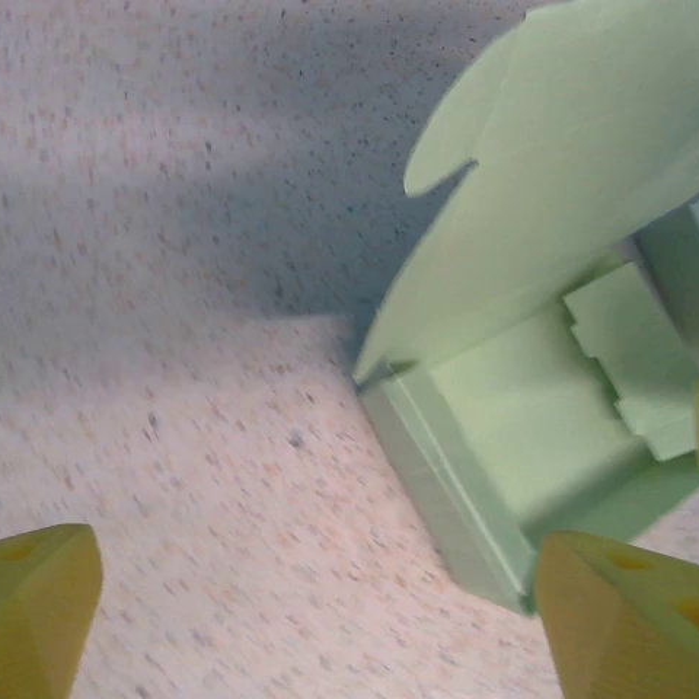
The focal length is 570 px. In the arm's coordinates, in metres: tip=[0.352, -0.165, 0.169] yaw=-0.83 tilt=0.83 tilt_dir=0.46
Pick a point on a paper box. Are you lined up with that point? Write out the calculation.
Paper box: at (524, 370)
Going straight down, the gripper lands at: (210, 540)
Gap right in the image ≈ 0.160 m
Gap up in the image ≈ 0.086 m
Image right, in the arm's axes = (cos(yaw), sin(yaw)) = (cos(-0.83), sin(-0.83)) = (0.675, -0.738)
Image up, in the arm's axes = (-sin(yaw), cos(yaw)) = (0.738, 0.675)
Move = gap right * image right + gap up * image up = 0.160 * (0.675, -0.738) + 0.086 * (0.738, 0.675) = (0.171, -0.060) m
New position = tip + move = (0.352, -0.165) + (0.171, -0.060) = (0.523, -0.225) m
Distance to move = sqrt(0.171^2 + (-0.060)^2) = 0.181 m
Lined up (within 0.02 m)? 0.181 >= 0.02, so no
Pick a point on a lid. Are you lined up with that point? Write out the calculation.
Lid: at (606, 108)
Going straight down, the gripper lands at: (210, 540)
Gap right in the image ≈ 0.092 m
Gap up in the image ≈ 0.122 m
Image right, in the arm's axes = (cos(yaw), sin(yaw)) = (cos(-0.83), sin(-0.83)) = (0.675, -0.738)
Image up, in the arm's axes = (-sin(yaw), cos(yaw)) = (0.738, 0.675)
Move = gap right * image right + gap up * image up = 0.092 * (0.675, -0.738) + 0.122 * (0.738, 0.675) = (0.152, 0.014) m
New position = tip + move = (0.352, -0.165) + (0.152, 0.014) = (0.504, -0.151) m
Distance to move = sqrt(0.152^2 + 0.014^2) = 0.153 m
Lined up (within 0.02 m)? 0.153 >= 0.02, so no
